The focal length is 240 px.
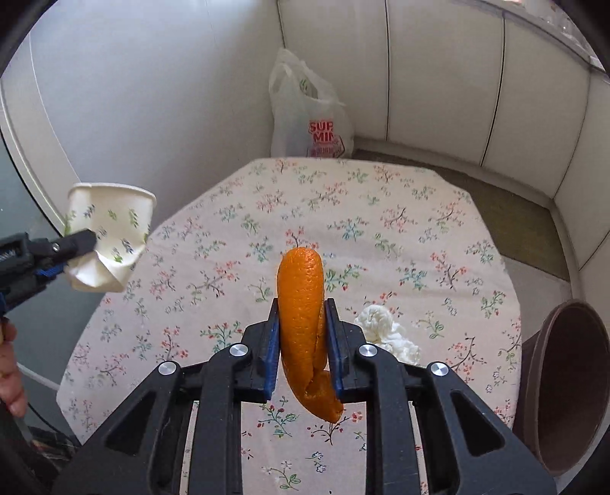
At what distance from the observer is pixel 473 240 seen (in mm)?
283

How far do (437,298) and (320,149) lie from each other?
0.667m

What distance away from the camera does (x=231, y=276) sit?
29.8cm

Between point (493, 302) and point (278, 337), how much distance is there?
28.2cm

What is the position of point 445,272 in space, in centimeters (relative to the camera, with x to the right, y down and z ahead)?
(17.6, 3.0, 25.9)

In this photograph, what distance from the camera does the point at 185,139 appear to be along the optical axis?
50.9cm

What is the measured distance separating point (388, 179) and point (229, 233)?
0.935 feet

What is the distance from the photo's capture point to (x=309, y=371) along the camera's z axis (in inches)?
3.50

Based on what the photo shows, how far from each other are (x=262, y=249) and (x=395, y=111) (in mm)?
750

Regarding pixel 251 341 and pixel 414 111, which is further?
pixel 414 111

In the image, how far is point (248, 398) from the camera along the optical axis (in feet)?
0.204

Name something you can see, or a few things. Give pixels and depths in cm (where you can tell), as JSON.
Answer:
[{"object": "brown bin", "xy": [564, 384]}, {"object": "white plastic shopping bag", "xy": [309, 114], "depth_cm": 68.1}, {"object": "crumpled white tissue", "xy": [385, 335], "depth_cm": 20.9}, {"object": "floral tablecloth", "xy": [228, 266], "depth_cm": 30.9}]

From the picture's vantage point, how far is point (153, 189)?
471 millimetres

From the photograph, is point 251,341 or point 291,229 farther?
point 291,229

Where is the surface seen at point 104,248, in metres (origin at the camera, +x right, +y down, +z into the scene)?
(-0.155, 0.000, 0.132)

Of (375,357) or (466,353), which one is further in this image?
(466,353)

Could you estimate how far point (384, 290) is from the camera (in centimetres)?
25.8

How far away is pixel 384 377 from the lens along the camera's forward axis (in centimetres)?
6.1
